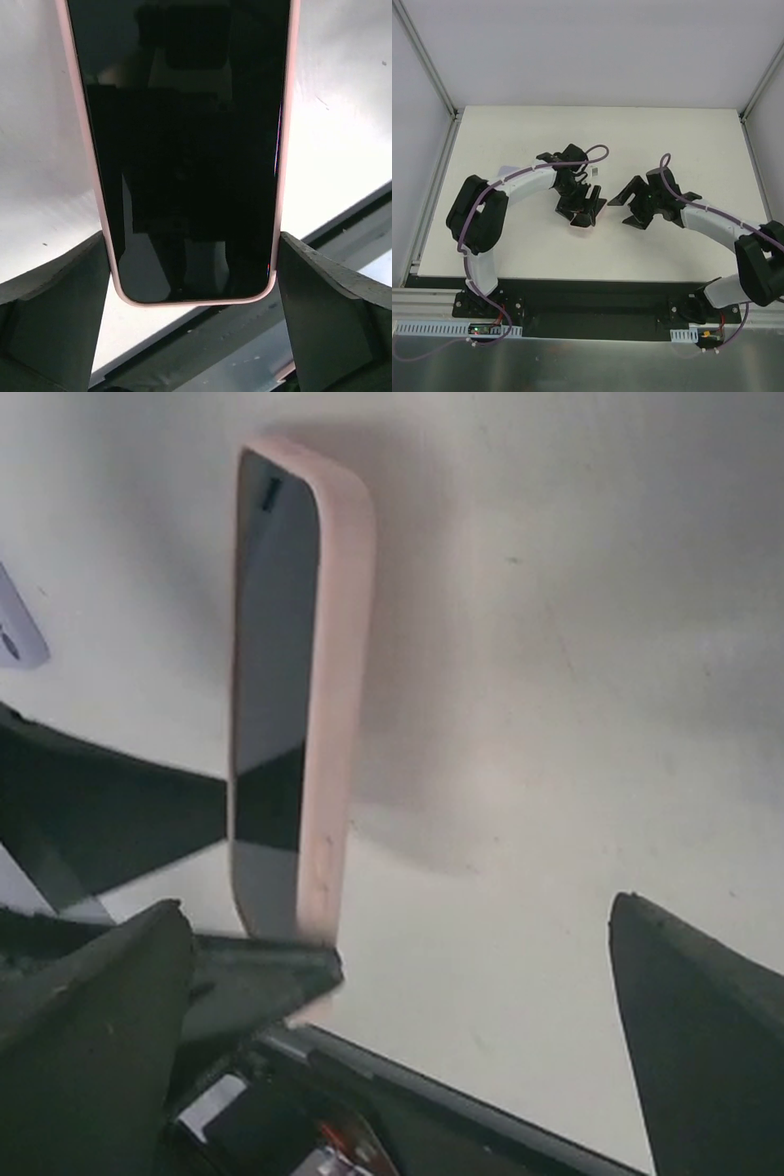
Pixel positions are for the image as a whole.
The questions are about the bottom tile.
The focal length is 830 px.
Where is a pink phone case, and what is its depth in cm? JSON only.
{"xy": [331, 676], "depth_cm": 17.9}
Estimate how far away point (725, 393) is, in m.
0.131
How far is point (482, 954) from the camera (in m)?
0.291
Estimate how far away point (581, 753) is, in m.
0.201
